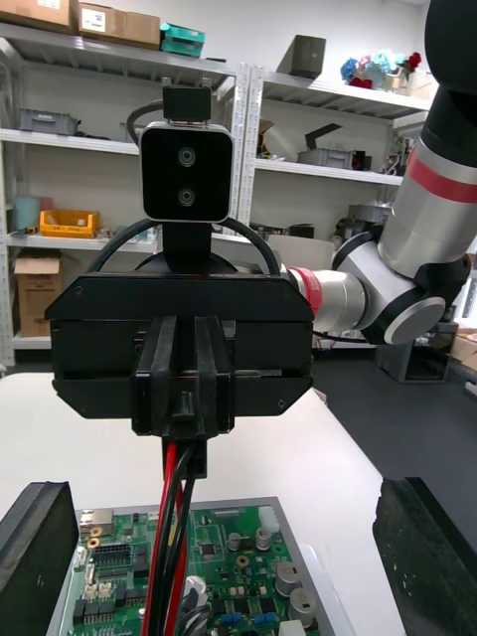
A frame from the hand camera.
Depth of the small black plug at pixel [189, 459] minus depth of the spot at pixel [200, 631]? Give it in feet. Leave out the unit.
-0.5
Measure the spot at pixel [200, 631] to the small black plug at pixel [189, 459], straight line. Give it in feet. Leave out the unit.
0.7
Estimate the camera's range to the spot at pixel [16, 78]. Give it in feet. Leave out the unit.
7.6
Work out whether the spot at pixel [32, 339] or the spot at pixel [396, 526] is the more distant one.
spot at pixel [32, 339]
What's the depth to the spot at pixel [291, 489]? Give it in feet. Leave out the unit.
2.0
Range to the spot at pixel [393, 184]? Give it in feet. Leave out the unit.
9.7
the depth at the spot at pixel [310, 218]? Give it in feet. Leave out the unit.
9.8
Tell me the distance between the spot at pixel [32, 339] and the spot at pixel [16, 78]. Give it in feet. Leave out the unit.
5.2
